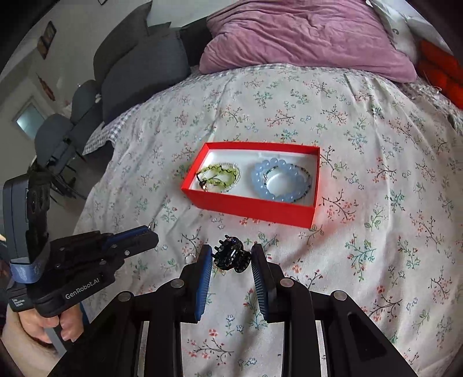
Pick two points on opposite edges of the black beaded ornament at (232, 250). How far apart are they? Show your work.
Physical size ≈ 2.4 cm
Opposite edges: (228, 270), (235, 237)
Size in the image = √((235 - 228)² + (270 - 237)²) = 34 px
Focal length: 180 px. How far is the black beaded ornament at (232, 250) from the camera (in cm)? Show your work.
Depth = focal length × physical size / size in the image = 180 × 2.4 / 34 = 12.7 cm
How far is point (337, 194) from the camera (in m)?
0.22
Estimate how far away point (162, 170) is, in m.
0.36
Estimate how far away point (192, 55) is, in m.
0.64
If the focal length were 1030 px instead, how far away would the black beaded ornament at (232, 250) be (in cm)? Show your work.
Depth = focal length × physical size / size in the image = 1030 × 2.4 / 34 = 72.7 cm
